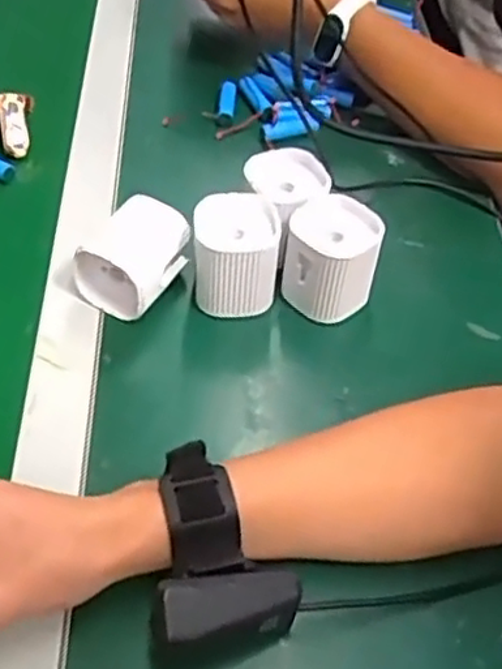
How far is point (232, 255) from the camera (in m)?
0.51
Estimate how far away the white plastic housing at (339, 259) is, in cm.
53.0
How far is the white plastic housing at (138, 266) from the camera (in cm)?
53.7
